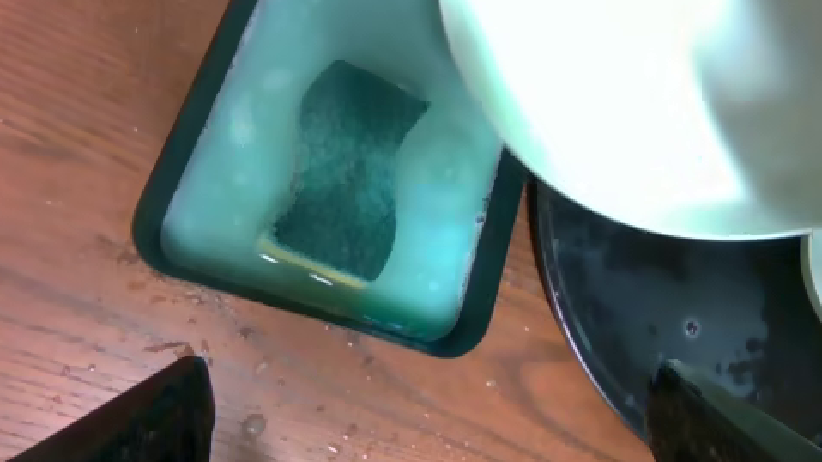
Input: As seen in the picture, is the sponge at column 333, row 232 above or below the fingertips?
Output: Above
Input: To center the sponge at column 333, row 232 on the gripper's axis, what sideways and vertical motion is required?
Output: Left by 5.5 cm, down by 8.9 cm
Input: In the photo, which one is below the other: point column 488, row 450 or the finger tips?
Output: Point column 488, row 450
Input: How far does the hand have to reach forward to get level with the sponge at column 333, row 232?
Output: 20.5 cm
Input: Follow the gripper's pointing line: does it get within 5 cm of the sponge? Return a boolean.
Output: False
